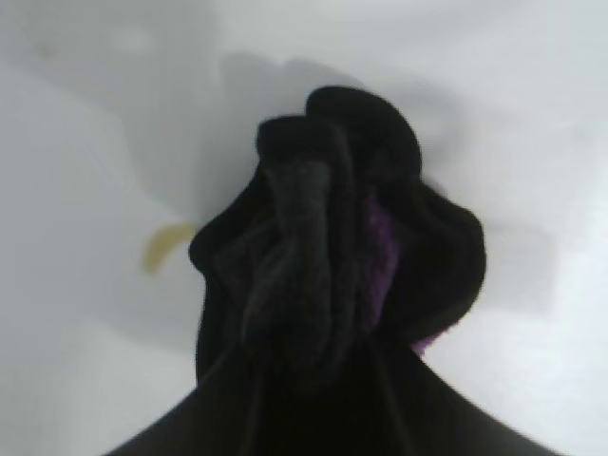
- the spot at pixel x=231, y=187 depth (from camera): 13.3 centimeters
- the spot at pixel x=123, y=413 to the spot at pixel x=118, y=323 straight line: 2.9 centimeters
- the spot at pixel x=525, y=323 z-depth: 13.2 centimeters
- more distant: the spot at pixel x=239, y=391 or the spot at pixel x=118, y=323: the spot at pixel x=118, y=323
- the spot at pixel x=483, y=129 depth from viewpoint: 12.3 centimeters
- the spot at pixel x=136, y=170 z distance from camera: 13.4 centimeters
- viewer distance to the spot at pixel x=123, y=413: 15.0 centimeters
